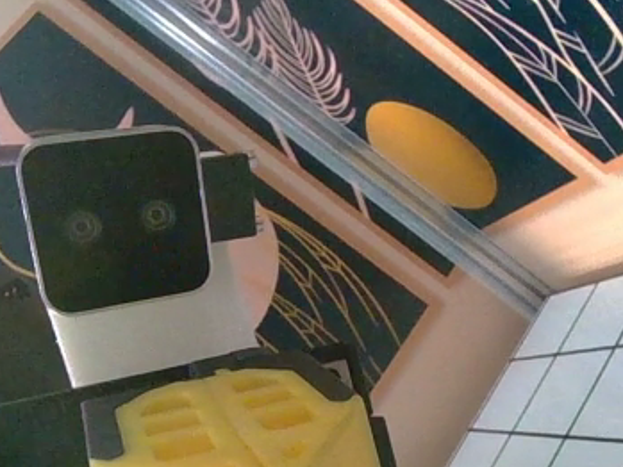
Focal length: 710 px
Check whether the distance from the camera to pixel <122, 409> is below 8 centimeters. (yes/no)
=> No
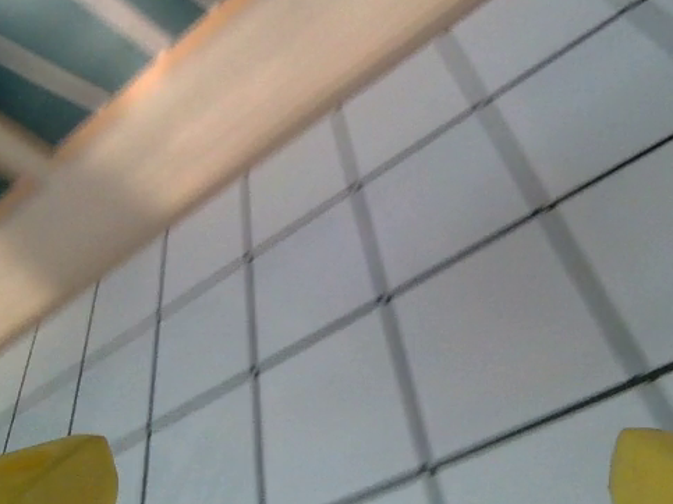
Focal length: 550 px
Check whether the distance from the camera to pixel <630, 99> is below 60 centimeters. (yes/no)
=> Yes
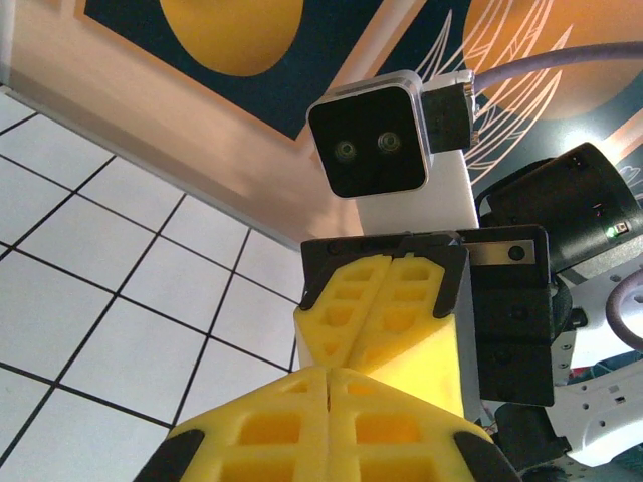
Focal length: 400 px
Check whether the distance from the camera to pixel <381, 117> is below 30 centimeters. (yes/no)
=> Yes
